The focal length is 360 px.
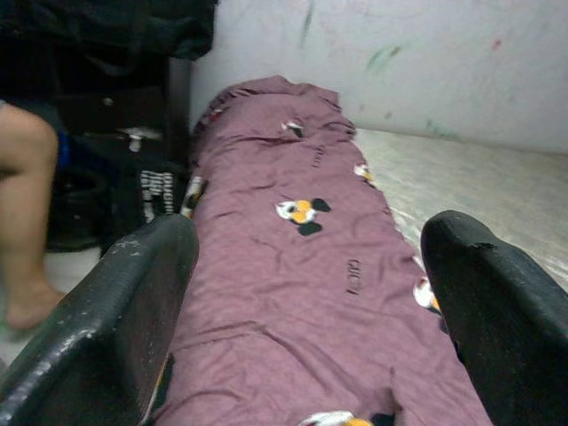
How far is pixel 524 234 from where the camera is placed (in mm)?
932

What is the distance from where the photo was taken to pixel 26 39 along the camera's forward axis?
87.3 centimetres

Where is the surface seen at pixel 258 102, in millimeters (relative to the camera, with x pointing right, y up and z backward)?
(-92, 368, -1208)

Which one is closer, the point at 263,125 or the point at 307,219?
the point at 307,219

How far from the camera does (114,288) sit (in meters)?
0.062

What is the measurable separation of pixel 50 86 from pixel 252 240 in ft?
2.297

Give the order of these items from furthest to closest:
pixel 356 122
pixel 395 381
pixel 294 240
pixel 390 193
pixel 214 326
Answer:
pixel 356 122
pixel 390 193
pixel 294 240
pixel 214 326
pixel 395 381

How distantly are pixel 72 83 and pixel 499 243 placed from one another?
1.104m

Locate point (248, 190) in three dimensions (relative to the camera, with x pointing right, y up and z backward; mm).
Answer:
(-91, 53, -863)

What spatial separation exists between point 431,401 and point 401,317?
0.174 metres

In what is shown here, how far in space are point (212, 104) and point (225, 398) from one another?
42.45 inches

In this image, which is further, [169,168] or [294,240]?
[169,168]

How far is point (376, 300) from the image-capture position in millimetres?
621

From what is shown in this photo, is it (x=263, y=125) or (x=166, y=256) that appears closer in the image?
(x=166, y=256)

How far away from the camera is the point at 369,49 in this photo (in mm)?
1316

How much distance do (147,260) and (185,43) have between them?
982 mm

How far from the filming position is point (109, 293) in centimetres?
6.1

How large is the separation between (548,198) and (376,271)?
854 mm

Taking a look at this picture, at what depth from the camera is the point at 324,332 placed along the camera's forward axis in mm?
550

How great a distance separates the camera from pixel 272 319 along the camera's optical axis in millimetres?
552

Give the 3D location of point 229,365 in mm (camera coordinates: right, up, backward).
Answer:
(-77, -205, -487)

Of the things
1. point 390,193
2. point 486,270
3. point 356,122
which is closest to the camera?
point 486,270

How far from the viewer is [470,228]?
87 mm
